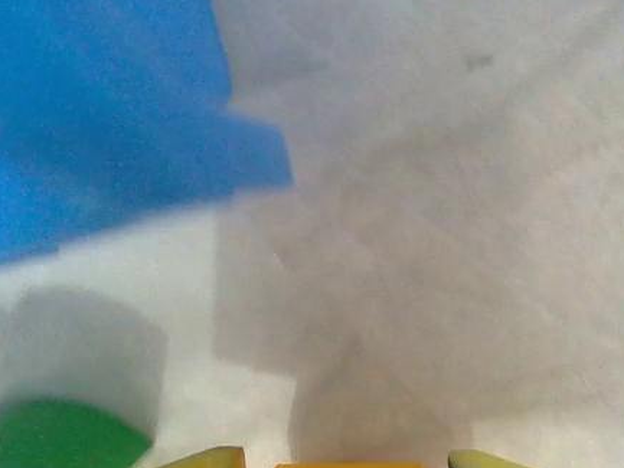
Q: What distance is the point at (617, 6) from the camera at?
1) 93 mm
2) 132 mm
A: 1
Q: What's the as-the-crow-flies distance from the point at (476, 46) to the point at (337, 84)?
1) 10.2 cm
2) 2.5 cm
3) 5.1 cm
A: 2
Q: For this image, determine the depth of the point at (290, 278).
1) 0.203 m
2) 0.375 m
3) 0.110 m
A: 3
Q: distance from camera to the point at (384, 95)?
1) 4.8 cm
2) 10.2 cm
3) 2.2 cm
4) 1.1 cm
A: 2
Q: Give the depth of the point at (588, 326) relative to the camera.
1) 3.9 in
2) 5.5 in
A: 1
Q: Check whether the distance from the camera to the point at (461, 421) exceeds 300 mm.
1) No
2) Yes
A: 1
